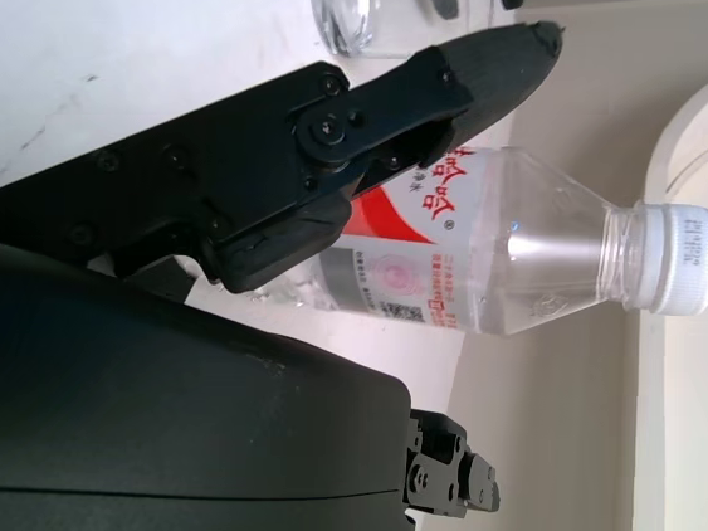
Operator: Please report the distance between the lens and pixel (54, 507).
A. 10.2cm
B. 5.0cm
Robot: B.
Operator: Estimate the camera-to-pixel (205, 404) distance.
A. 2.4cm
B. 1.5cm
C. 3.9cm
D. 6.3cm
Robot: D.
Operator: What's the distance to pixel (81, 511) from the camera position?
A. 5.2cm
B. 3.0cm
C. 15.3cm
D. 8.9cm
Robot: A.
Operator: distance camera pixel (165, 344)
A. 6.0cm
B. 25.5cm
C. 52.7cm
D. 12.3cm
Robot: A.
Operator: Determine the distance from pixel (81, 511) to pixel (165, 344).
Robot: 1.9cm
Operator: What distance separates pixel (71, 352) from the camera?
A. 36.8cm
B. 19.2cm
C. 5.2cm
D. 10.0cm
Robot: C.
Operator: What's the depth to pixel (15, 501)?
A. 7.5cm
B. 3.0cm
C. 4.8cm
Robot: C.
